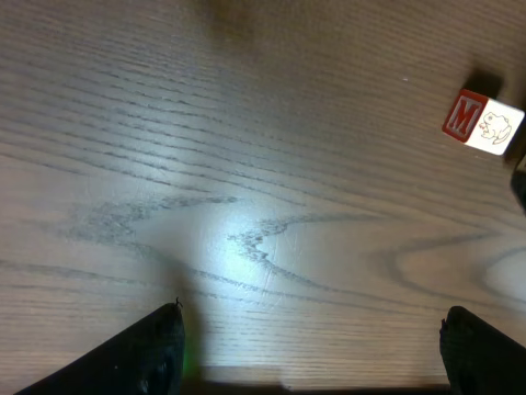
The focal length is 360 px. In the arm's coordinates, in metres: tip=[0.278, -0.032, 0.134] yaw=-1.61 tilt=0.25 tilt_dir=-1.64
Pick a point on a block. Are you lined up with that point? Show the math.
Block: pixel (482, 121)
Spot straight below the gripper: (255, 150)
Gap right in the picture ≈ 0.133 m
Gap up in the picture ≈ 0.020 m
Picture right, in the arm's axes = (cos(yaw), sin(yaw)) = (cos(-1.61), sin(-1.61)) = (-0.039, -0.999)
Picture up, in the arm's axes = (-sin(yaw), cos(yaw)) = (0.999, -0.039)
Move = gap right · picture right + gap up · picture up = 0.133 · (-0.039, -0.999) + 0.020 · (0.999, -0.039) = (0.015, -0.134) m
Target = tip + move = (0.278, -0.032) + (0.015, -0.134) = (0.293, -0.166) m
Distance to move = √(0.015² + (-0.134)²) = 0.135 m
Lined up (within 0.02 m)? 0.135 ≥ 0.02, so no
